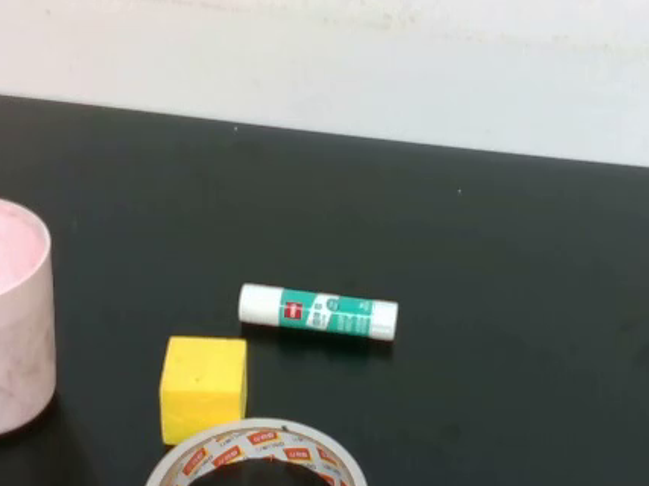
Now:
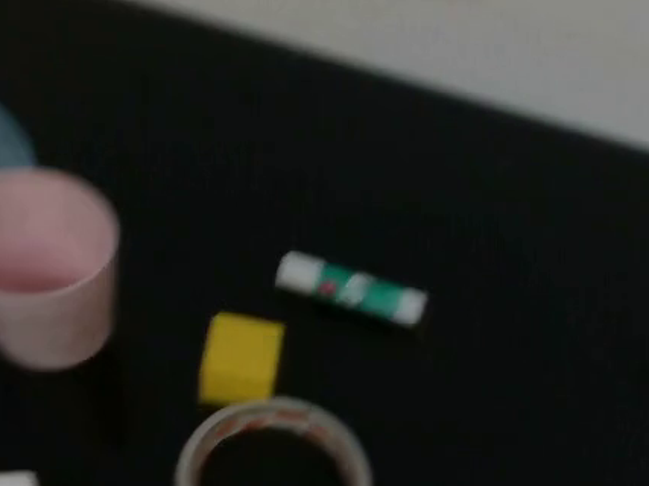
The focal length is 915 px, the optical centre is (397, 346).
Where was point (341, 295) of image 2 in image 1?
[308, 315]
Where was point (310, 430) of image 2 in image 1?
[295, 446]
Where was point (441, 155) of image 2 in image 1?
[383, 198]
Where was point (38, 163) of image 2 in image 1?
out of view
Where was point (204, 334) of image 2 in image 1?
[160, 380]
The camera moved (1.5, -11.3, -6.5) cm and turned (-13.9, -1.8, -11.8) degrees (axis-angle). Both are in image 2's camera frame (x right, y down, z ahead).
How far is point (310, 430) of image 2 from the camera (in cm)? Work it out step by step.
Same point in image 1: (295, 446)
Lens distortion: small
Corrected for the turn = (295, 446) rotated by (13.9, 1.8, 11.8) degrees = (328, 204)
Shift in y = 204 - 430 = -226 px
Pixels from centre = 204 - 346 = -142 px
Depth = (focal length × move down - pixels from centre × move ahead) / shift = (915 × (-11.3) - (-142) × (-6.5)) / (-226) = (-10339.5 - 923) / (-226) = -11262.5 / (-226) = 49.8 cm
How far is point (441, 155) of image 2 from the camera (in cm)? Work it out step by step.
Same point in image 1: (383, 198)
Lens distortion: small
Corrected for the turn = (383, 198) rotated by (13.9, 1.8, 11.8) degrees = (469, -39)
Shift in y = -39 - 155 = -194 px
Pixels from centre = -39 - 346 = -385 px
Depth = (focal length × move down - pixels from centre × move ahead) / shift = (915 × (-11.3) - (-385) × (-6.5)) / (-194) = (-10339.5 - 2502.5) / (-194) = -12842 / (-194) = 66.2 cm
